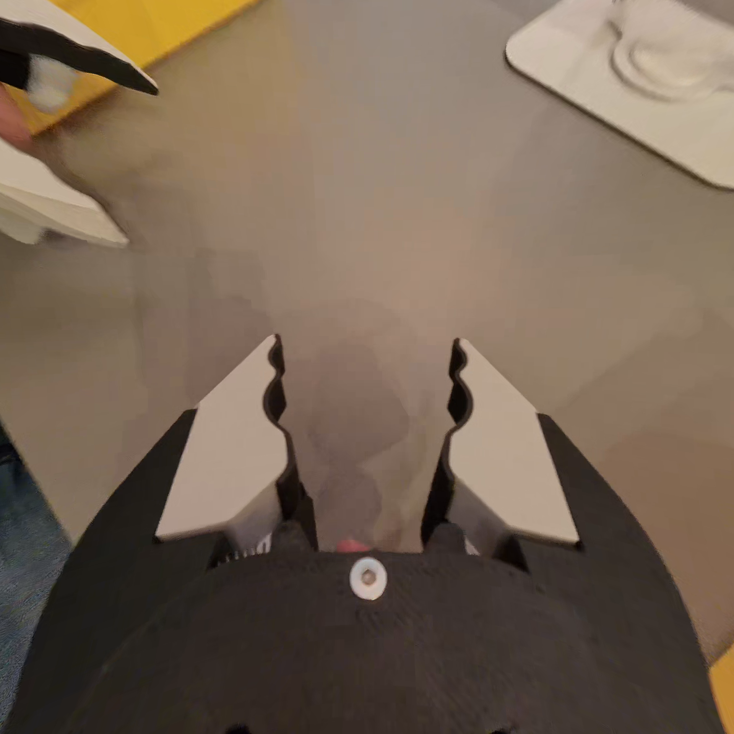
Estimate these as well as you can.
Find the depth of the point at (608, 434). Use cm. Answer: 17.3 cm
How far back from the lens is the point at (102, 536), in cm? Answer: 5.8 cm
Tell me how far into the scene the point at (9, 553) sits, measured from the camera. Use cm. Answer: 19.4 cm
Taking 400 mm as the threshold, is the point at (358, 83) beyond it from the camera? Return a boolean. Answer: false
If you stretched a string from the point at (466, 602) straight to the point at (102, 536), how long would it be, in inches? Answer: 2.6 in
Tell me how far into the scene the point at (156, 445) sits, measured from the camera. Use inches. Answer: 3.0 in
